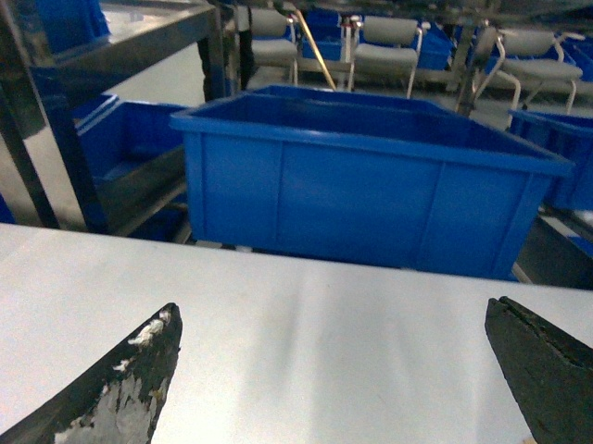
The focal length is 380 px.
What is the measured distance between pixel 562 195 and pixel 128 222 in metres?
0.86

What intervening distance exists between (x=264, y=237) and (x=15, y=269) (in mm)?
274

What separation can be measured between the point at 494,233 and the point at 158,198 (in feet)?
1.83

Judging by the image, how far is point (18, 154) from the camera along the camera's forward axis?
1.365ft

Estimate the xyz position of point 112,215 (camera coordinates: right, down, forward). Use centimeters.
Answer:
(-28.8, -2.2, 56.3)

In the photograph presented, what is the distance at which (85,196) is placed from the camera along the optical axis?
446 millimetres

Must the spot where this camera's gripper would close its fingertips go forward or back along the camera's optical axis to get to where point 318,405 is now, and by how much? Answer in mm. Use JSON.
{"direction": "forward", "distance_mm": 191}

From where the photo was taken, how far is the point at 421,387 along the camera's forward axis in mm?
310

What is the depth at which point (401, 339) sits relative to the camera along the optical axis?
0.35m

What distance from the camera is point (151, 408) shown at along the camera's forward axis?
83 millimetres

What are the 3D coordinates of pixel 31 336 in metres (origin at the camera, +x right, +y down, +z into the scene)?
(-0.237, 0.094, 0.325)

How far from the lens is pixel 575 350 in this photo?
0.250 feet

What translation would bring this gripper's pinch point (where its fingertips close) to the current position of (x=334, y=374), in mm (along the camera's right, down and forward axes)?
(17, 99, 214)

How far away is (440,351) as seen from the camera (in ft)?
1.11

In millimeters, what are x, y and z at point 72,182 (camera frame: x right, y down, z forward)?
(-261, -54, 421)

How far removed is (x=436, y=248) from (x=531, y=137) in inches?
24.46

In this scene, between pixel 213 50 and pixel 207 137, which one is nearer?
pixel 207 137

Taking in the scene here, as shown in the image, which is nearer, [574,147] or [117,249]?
[117,249]

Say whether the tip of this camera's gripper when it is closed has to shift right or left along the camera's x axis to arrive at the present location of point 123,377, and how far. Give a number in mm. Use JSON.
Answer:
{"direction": "left", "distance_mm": 44}

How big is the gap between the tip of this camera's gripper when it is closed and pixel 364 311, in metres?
0.28

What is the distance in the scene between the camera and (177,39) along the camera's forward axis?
2.547 ft

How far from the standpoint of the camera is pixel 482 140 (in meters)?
0.65

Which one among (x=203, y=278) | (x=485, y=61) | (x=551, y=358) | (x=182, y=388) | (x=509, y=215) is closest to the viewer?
(x=551, y=358)

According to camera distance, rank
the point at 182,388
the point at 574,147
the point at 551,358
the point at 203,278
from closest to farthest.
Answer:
1. the point at 551,358
2. the point at 182,388
3. the point at 203,278
4. the point at 574,147

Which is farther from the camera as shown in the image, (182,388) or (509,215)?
(509,215)

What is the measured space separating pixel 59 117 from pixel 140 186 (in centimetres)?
25.9

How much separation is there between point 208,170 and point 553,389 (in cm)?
44.1
